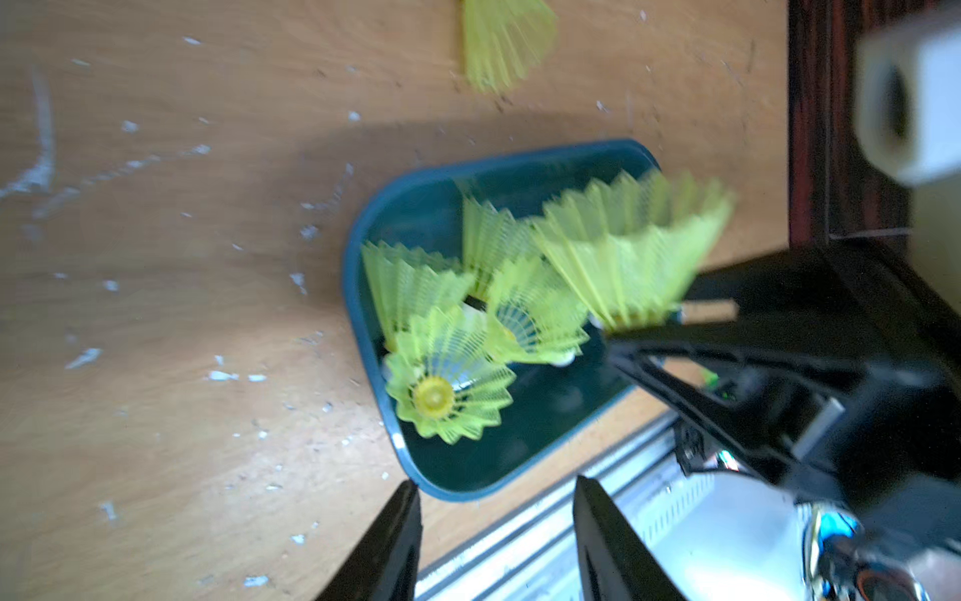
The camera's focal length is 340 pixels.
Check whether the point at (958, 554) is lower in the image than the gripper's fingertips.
yes
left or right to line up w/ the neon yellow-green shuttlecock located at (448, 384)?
left
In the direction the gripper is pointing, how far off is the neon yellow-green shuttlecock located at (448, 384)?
about 0.091m
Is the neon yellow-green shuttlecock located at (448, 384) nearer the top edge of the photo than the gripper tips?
yes
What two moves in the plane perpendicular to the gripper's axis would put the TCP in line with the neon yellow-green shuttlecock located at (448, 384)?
left 0.023m / down 0.039m
